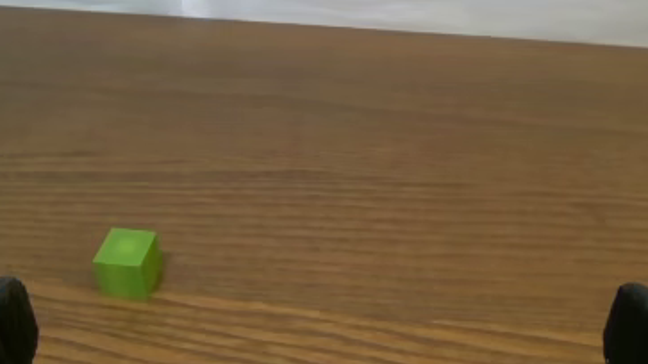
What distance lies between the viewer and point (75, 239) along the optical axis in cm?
36.0

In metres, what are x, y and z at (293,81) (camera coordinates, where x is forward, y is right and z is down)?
(0.528, -0.028, -0.093)

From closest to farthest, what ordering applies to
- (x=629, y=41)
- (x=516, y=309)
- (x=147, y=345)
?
(x=147, y=345) → (x=516, y=309) → (x=629, y=41)

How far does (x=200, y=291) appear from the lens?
32.7 cm

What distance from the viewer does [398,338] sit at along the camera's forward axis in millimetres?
307

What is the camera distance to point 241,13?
64.0 centimetres

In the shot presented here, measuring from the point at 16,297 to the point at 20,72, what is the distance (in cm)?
51.0

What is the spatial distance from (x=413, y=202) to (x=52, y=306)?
22.6 cm

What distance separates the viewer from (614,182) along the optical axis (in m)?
0.42

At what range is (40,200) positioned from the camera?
0.39 meters

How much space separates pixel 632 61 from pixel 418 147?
287 millimetres

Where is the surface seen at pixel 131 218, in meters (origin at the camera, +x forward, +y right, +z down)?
(0.378, -0.124, 0.023)

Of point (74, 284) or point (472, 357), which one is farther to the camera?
point (74, 284)

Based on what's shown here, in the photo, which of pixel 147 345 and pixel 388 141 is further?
pixel 388 141

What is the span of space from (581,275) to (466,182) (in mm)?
99

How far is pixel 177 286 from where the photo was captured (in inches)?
13.01

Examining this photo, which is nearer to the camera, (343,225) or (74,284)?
(74,284)

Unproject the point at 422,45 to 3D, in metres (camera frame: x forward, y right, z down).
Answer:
(0.599, 0.102, -0.142)

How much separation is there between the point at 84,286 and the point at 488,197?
260 millimetres

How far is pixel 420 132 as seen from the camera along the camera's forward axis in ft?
1.52

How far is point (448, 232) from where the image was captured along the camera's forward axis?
37.2 centimetres

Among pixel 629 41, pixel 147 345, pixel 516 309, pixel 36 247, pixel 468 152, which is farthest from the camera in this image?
pixel 629 41

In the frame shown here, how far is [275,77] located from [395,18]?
172 mm
